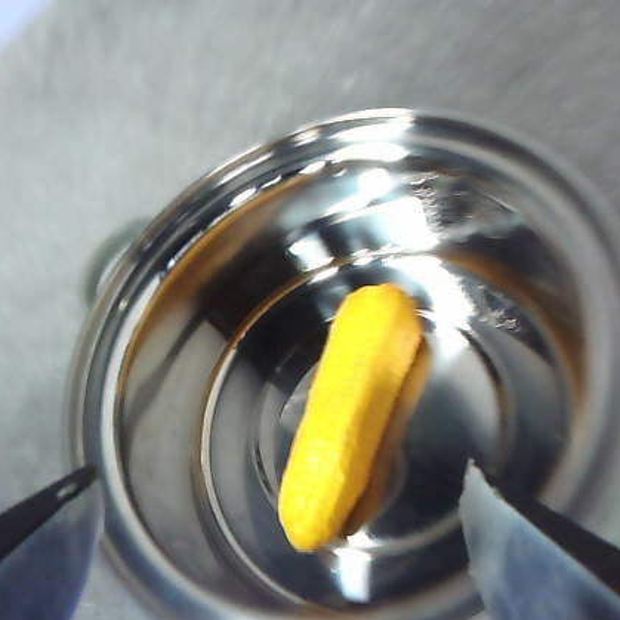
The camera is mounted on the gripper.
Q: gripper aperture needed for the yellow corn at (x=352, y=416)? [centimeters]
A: Approximately 3.9 centimeters.
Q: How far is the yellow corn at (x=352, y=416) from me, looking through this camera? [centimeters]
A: 30.1 centimeters, roughly.
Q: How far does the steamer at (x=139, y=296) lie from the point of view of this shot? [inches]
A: Maybe 12.8 inches.
